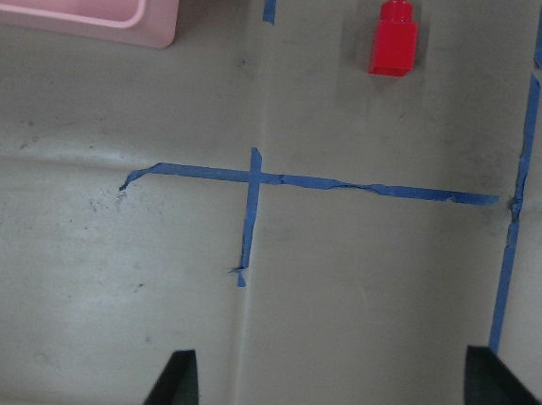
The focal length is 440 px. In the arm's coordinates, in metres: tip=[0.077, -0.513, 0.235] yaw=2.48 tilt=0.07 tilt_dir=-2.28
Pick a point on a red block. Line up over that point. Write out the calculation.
Red block: at (393, 48)
Going straight down, the gripper lands at: (309, 251)
Offset right in the image ≈ 0.069 m
Offset up in the image ≈ 0.167 m
Image right, in the arm's axes = (cos(yaw), sin(yaw)) = (cos(2.48), sin(2.48)) = (-0.789, 0.614)
Image up, in the arm's axes = (-sin(yaw), cos(yaw)) = (-0.614, -0.789)
Move = offset right · image right + offset up · image up = 0.069 · (-0.789, 0.614) + 0.167 · (-0.614, -0.789) = (-0.157, -0.089) m
Goal = tip + move = (0.077, -0.513) + (-0.157, -0.089) = (-0.080, -0.602) m
Distance to move = √((-0.157)² + (-0.089)²) = 0.180 m
Lined up before moving (within 0.02 m)? 0.180 ≥ 0.02, so no
